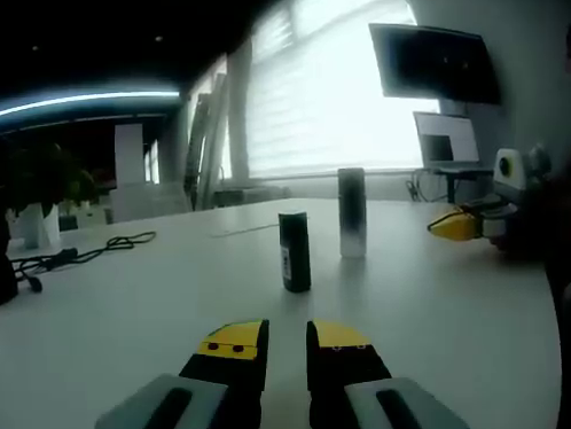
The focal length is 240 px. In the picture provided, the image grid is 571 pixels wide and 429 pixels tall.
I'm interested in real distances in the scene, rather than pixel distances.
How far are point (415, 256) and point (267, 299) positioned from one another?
213mm

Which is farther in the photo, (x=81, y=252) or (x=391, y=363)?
(x=81, y=252)

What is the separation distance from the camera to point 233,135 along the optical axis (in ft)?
8.356

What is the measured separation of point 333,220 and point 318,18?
1748 millimetres

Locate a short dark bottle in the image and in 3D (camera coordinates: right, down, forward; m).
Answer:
[295, 251], at (0.009, 0.035, 0.229)

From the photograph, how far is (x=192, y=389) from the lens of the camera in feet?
0.205

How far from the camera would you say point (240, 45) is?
222.5 cm

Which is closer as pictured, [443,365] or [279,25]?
[443,365]

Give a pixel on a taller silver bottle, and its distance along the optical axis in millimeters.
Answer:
(352,211), 311 millimeters

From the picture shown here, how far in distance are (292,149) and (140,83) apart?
2.856 metres

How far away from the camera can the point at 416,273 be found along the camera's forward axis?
0.245 m

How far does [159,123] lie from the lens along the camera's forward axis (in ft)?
15.109

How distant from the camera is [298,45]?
162.7 cm

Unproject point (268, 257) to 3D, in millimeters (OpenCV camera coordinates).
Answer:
(-25, 65, 362)

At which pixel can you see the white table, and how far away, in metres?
[134,328], 0.165 metres

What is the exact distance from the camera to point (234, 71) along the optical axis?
237.0 cm

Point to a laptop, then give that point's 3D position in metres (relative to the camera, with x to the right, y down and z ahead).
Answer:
[448,141], at (0.717, -0.318, 0.853)

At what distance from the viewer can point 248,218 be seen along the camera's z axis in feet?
2.498

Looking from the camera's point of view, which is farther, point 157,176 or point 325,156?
point 157,176

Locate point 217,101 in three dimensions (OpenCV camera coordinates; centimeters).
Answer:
(-64.1, -107.2, 206.0)

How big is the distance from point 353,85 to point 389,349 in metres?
1.573
